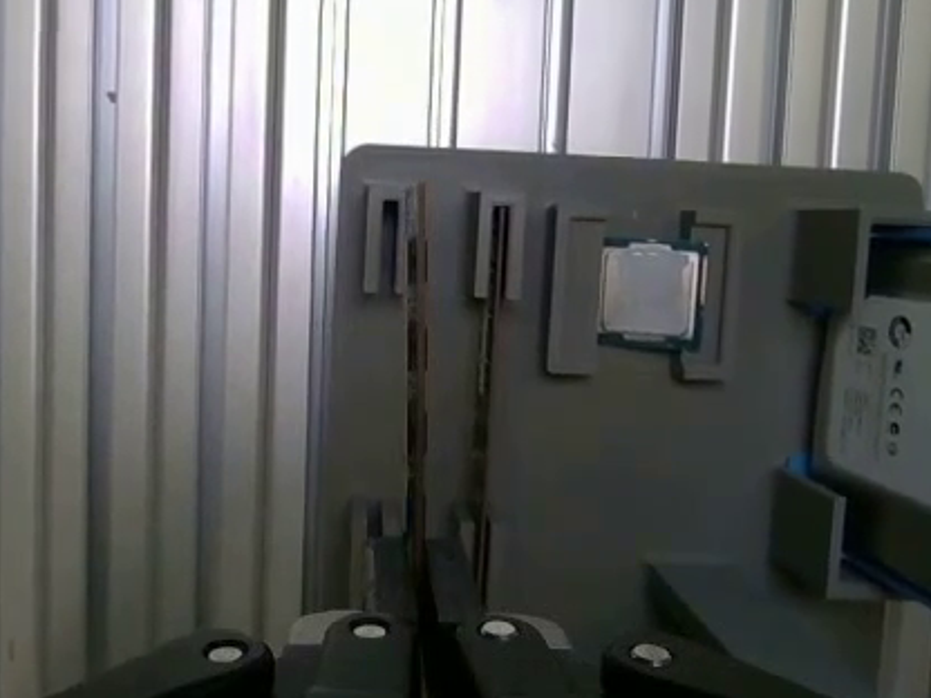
I need the width of the square silver processor chip.
approximately 3.2 cm
distance from camera to the square silver processor chip?
approximately 29.9 cm
